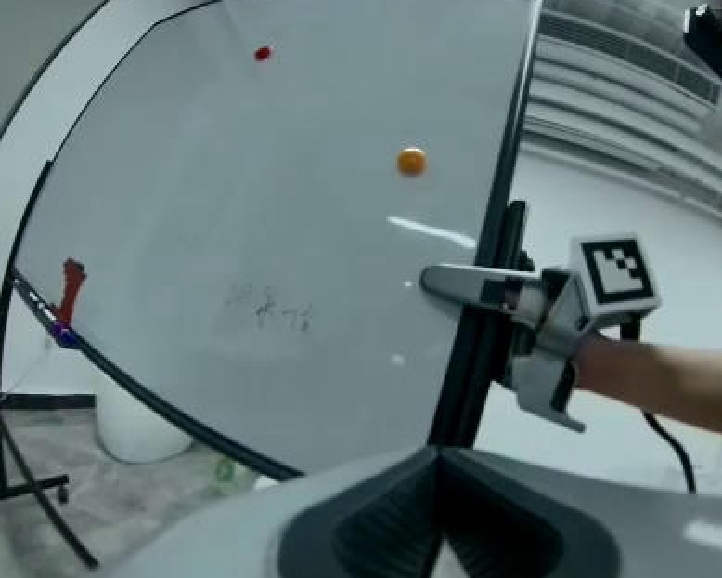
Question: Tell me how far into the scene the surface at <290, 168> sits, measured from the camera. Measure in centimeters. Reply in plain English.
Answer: The z-distance from the camera to the surface at <290, 168> is 30.1 cm.

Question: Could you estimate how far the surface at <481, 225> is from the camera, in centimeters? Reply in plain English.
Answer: Relative to the camera, the surface at <481, 225> sits at a depth of 23.8 cm.

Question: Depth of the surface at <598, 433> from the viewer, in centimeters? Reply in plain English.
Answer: Measured from the camera, the surface at <598, 433> is 101.6 cm away.

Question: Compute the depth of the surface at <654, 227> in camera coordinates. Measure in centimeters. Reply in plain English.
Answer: The estimated depth of the surface at <654, 227> from the camera is 116.7 cm.

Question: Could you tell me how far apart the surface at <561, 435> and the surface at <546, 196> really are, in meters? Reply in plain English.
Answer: Between the surface at <561, 435> and the surface at <546, 196>, the distance is 1.410 m.

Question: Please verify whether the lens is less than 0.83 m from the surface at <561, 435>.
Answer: No

